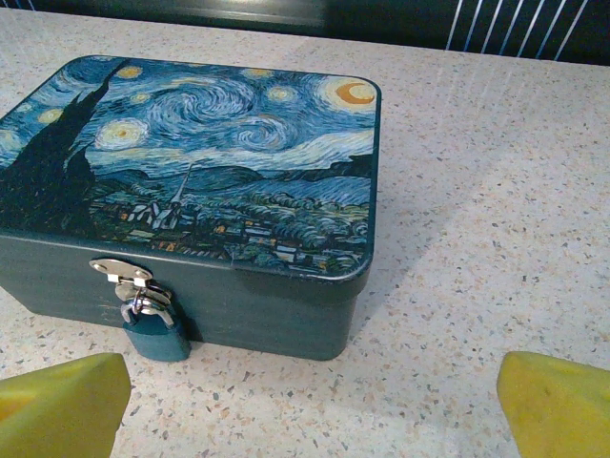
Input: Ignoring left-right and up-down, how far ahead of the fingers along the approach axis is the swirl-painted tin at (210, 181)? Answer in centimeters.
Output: About 7.0 cm, forward only.
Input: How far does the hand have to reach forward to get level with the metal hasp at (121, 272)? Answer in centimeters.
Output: It's 4.4 cm.
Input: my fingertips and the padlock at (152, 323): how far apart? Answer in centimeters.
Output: It's 9.2 cm.
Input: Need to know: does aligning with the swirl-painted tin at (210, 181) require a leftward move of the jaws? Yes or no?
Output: yes
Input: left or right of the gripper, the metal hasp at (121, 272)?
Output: It's left for the metal hasp at (121, 272).
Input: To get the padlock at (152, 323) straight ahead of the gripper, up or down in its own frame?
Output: Move down.
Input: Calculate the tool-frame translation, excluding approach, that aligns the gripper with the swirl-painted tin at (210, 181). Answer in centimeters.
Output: Shift 3.9 cm left and 2.6 cm up.
